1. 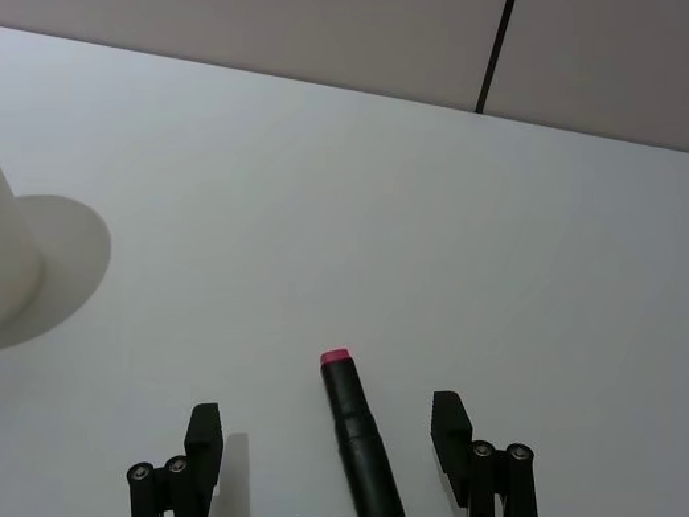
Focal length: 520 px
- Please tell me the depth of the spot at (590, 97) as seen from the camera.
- That's 308 mm.
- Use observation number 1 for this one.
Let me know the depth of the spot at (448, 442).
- Its depth is about 154 mm.
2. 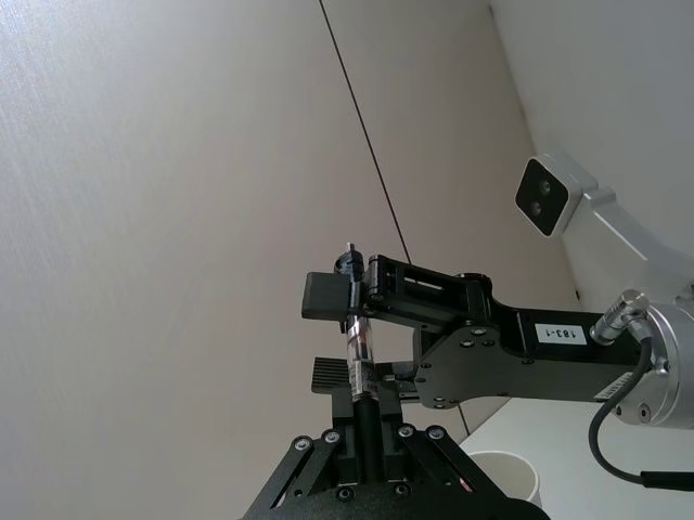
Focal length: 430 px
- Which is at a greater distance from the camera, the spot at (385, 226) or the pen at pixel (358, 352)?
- The spot at (385, 226) is deeper.
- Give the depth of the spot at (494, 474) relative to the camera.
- Looks like 346 mm.
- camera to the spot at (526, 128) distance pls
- 827 mm or so.
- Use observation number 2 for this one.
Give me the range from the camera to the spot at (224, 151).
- The camera is 472 mm from the spot at (224, 151).
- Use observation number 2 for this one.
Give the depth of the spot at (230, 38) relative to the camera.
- Somewhere near 505 mm.
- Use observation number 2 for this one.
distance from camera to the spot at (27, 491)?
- Around 319 mm.
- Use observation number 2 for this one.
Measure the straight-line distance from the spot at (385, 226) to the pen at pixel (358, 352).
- 428 mm
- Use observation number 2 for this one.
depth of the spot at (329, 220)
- The camera is 533 mm from the spot at (329, 220).
